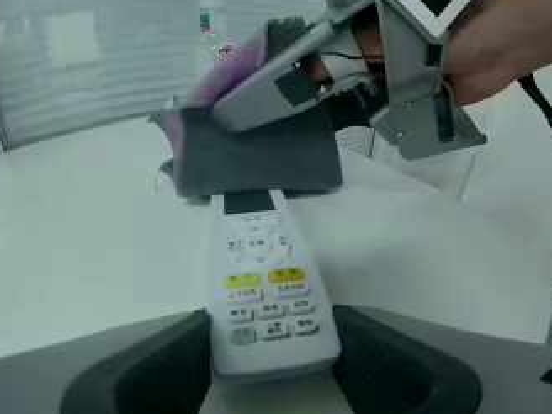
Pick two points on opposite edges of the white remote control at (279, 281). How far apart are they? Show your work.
Actual size ≈ 4.6 cm
Opposite edges: (209, 290), (321, 277)
Size in the image = sqrt((321 - 209)^2 + (290 - 277)^2) = 113 px
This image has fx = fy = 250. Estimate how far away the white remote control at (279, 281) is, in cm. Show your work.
Distance = focal length * actual size / size in the image = 250 * 4.6 / 113 = 10.2 cm
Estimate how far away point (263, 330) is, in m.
0.085
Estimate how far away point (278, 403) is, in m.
0.084
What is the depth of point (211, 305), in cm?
9.4
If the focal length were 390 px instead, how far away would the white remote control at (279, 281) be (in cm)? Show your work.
Distance = focal length * actual size / size in the image = 390 * 4.6 / 113 = 15.9 cm
